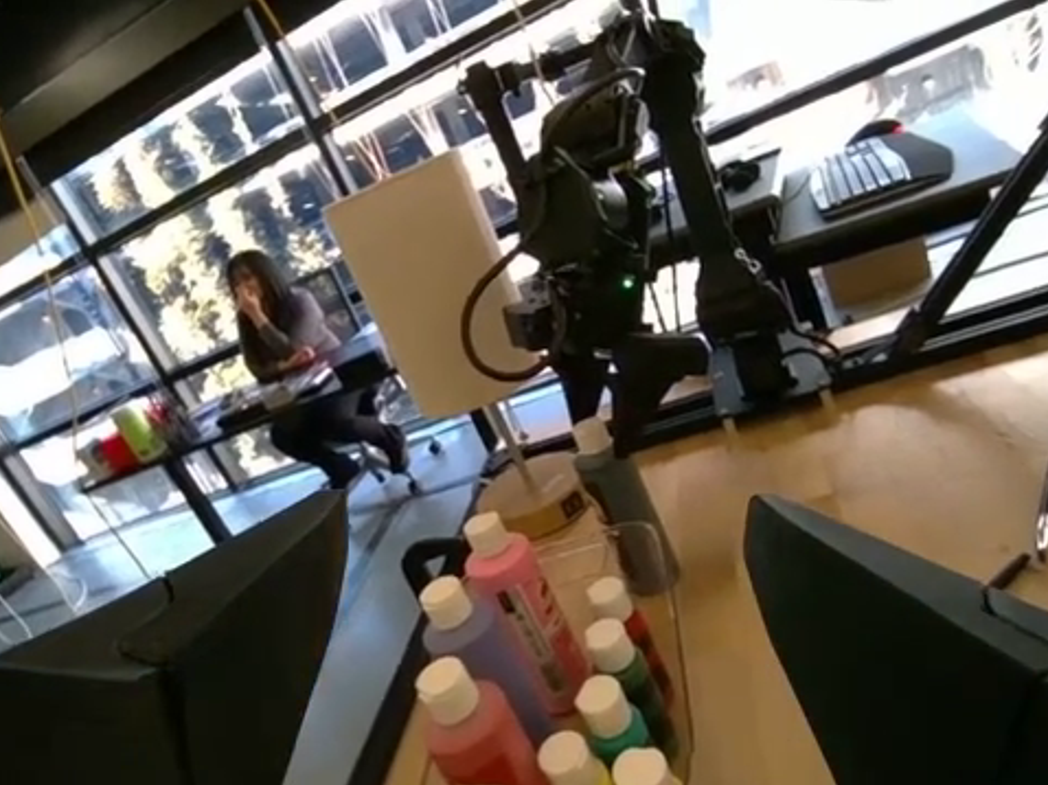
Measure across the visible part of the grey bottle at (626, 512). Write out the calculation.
Real span ≈ 16.5 cm
Endpoints: (586, 421), (662, 591)
Span in the image = √((662 − 586)² + (591 − 421)²) = 186 px
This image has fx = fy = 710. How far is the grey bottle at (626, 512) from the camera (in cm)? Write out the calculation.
Depth = focal length × real span / span in the image = 710 × 16.5 / 186 = 63.0 cm
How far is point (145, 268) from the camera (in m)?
3.847
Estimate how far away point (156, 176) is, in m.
3.649
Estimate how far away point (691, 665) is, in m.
0.529
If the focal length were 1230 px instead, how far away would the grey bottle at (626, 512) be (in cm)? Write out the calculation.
Depth = focal length × real span / span in the image = 1230 × 16.5 / 186 = 109.1 cm
